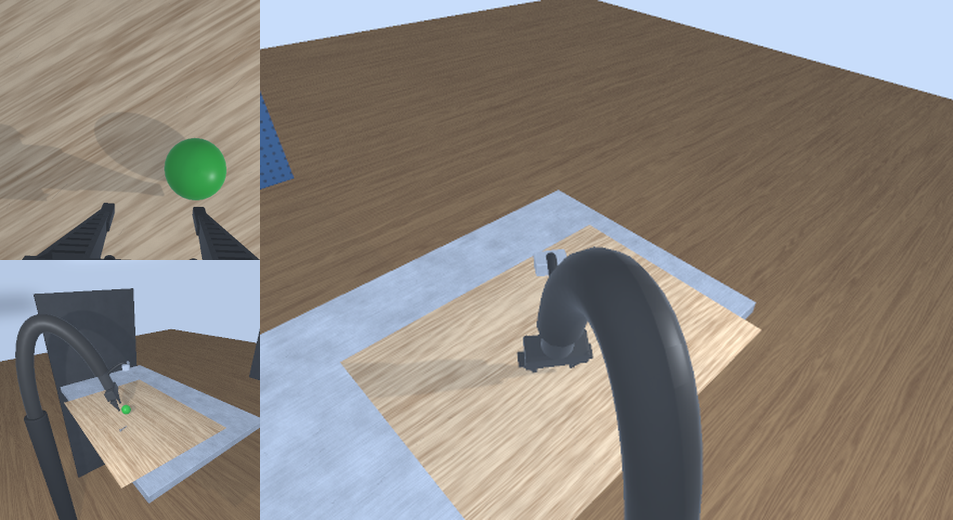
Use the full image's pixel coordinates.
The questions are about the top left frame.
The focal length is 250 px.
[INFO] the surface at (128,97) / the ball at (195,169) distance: 7.8 cm
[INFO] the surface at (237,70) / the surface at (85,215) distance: 15.4 cm
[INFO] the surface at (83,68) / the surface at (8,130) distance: 7.2 cm
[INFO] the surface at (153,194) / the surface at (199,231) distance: 4.8 cm
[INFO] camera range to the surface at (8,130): 20.0 cm
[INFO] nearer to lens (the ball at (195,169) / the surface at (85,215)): The ball at (195,169)
